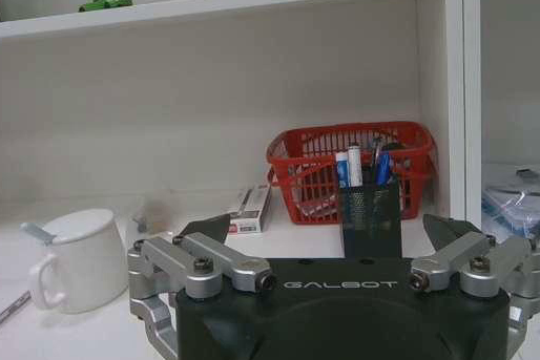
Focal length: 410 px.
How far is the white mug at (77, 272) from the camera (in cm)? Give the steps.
Real size ~ 11.7 cm
Edges: (61, 217), (88, 310)
Size in pixels = sqrt((88 - 61)**2 + (310 - 217)**2) = 97 px
Depth = focal length * real size / size in pixels = 410 * 11.7 / 97 = 49.5 cm
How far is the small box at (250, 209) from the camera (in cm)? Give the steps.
Real size ~ 6.2 cm
Edges: (229, 209), (267, 209)
Size in pixels = 267 - 229 = 38 px
Depth = focal length * real size / size in pixels = 410 * 6.2 / 38 = 66.9 cm
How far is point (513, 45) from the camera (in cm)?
69.0
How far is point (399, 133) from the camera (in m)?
0.73
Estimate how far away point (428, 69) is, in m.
0.63
